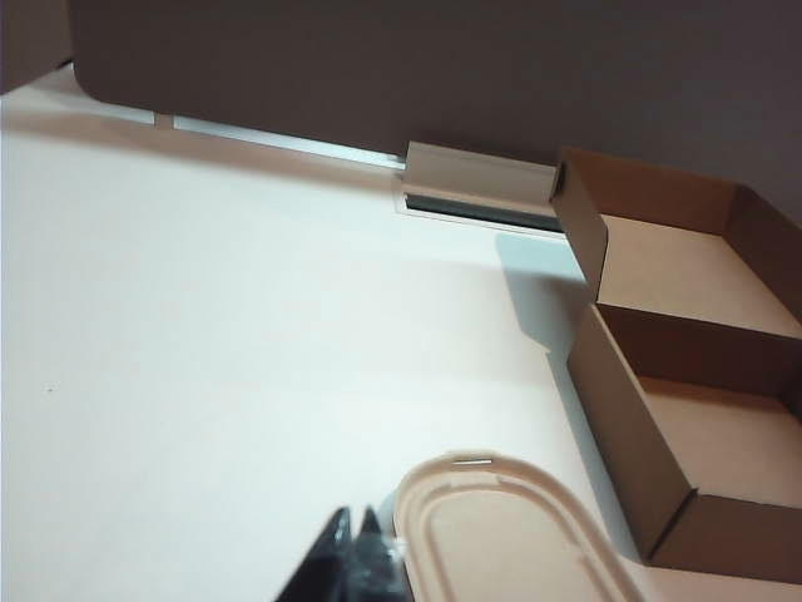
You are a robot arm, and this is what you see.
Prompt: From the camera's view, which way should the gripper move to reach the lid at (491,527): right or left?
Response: Right.

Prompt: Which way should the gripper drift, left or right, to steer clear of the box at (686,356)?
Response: Left.

